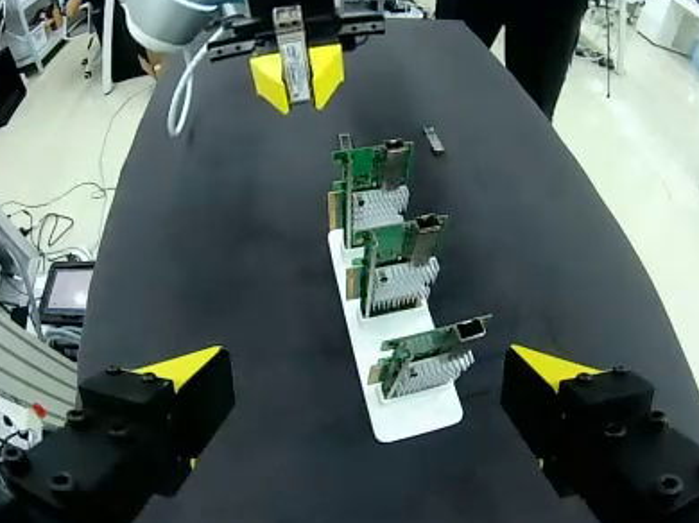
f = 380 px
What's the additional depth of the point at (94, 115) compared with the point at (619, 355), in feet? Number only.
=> 5.1
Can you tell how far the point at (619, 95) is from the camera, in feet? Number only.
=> 6.6
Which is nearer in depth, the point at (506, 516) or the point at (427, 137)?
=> point at (506, 516)
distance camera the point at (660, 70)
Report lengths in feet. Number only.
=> 7.8
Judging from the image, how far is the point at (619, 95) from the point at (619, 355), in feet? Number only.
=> 8.8
